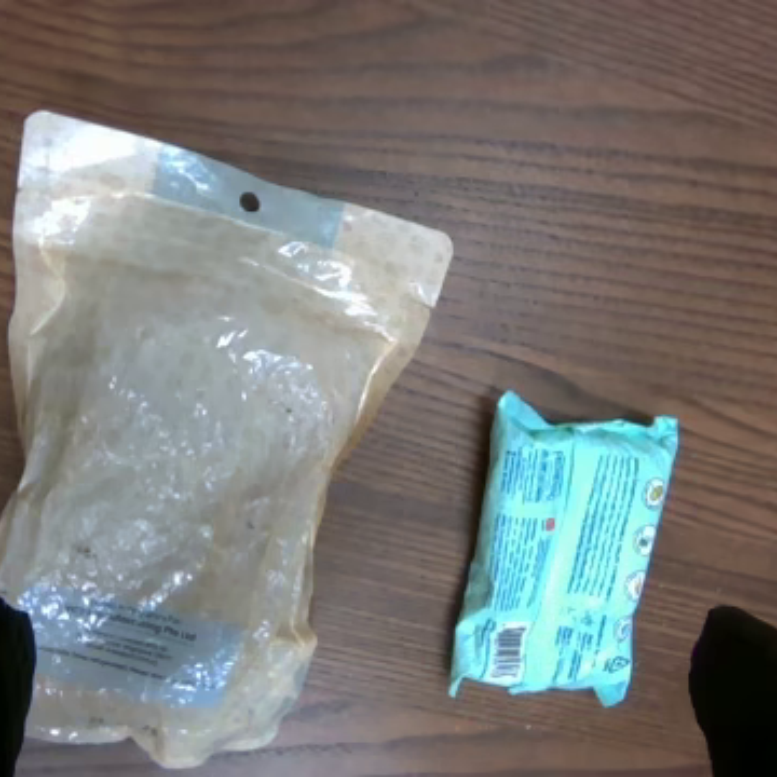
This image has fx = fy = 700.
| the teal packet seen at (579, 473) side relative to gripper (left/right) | right |
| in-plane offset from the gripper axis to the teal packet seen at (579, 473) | right by 0.089 m and down by 0.078 m |
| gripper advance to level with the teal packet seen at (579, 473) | 0.162 m |
